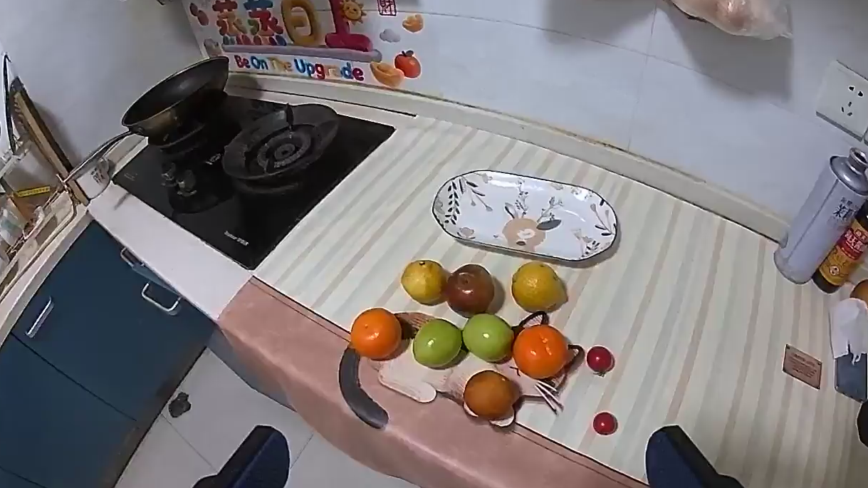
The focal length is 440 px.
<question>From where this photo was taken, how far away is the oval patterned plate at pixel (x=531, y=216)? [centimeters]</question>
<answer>Approximately 65.9 centimeters.</answer>
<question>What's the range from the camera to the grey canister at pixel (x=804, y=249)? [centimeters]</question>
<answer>52.5 centimeters from the camera.</answer>
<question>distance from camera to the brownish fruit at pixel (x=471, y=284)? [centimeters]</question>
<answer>53.8 centimeters or so.</answer>
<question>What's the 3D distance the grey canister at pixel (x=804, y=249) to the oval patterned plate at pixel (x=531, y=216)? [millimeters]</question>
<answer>I get 447 millimeters.</answer>
